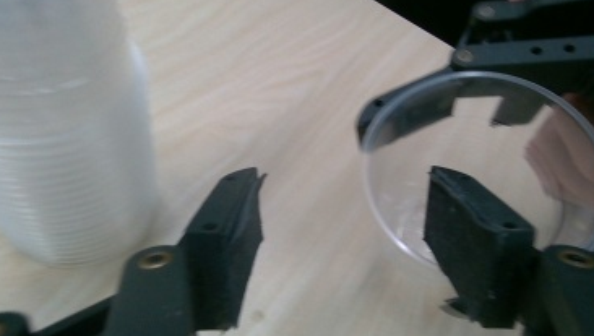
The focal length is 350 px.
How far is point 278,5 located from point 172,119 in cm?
20.5

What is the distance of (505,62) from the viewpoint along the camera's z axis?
11.5cm

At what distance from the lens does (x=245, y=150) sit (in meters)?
0.24

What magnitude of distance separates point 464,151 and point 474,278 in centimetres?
25.7

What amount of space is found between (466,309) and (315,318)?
0.394 feet

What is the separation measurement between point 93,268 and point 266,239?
8.9cm

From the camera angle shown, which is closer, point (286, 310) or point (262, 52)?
point (286, 310)

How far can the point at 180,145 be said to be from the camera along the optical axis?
0.763 ft

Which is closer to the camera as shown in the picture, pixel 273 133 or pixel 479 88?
pixel 479 88

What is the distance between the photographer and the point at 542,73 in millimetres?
116

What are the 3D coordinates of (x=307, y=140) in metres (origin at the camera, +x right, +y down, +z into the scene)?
(0.008, -0.021, 0.265)

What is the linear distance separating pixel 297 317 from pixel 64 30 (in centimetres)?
15.8

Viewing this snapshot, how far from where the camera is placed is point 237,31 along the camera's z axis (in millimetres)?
329

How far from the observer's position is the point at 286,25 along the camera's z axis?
0.36 m

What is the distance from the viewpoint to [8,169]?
0.11 metres

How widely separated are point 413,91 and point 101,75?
0.10 m

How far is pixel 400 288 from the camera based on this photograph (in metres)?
0.21

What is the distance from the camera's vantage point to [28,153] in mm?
109

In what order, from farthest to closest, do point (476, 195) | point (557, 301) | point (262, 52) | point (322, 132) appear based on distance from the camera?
point (262, 52) → point (322, 132) → point (476, 195) → point (557, 301)

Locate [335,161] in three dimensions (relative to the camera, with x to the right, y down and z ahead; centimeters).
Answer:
(2.8, -0.5, 25.9)

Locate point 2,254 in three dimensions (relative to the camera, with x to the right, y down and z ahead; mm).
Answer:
(-138, 40, 168)

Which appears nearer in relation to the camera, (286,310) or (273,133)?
(286,310)

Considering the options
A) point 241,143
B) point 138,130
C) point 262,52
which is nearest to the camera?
point 138,130
